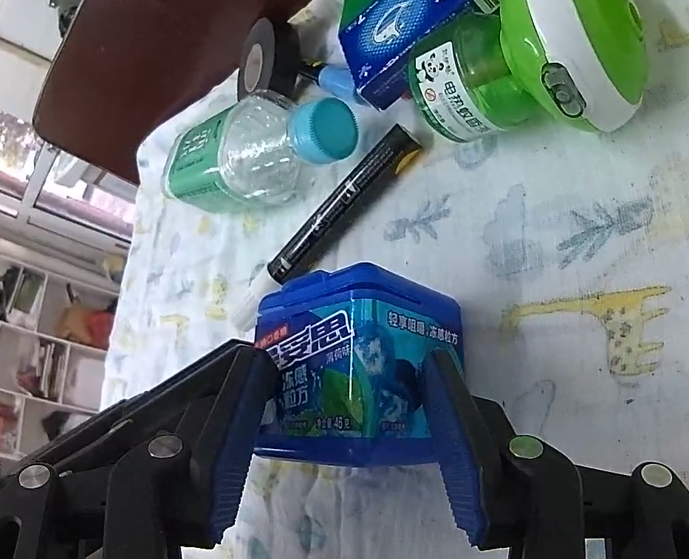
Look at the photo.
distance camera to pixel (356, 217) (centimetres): 20.7
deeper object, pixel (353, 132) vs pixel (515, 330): pixel (353, 132)
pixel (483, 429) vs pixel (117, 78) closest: pixel (483, 429)
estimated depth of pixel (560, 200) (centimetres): 13.6
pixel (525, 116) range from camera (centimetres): 13.5
